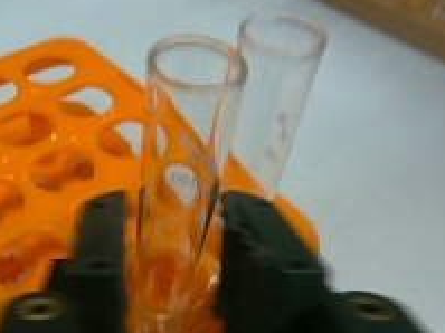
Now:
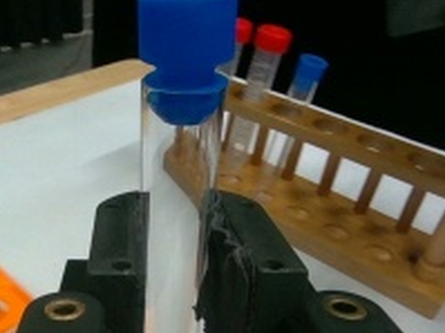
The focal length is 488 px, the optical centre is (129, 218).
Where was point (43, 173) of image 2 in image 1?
out of view
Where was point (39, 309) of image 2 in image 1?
on the gripper
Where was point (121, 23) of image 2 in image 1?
out of view
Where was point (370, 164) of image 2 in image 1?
out of view
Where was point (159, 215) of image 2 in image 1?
moved
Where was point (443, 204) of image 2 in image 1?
out of view
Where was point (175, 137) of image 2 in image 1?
moved
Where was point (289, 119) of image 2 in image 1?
out of view
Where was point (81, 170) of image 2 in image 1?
out of view
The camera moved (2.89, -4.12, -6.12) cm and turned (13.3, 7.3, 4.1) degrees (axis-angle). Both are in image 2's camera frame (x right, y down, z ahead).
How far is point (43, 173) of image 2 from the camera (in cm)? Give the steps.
Same point in image 1: out of view, so can't triangulate
Depth ≈ 40.3 cm
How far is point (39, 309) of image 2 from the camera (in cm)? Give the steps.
Same point in image 1: it moves with the camera, so can't triangulate
Depth ≈ 7.2 cm
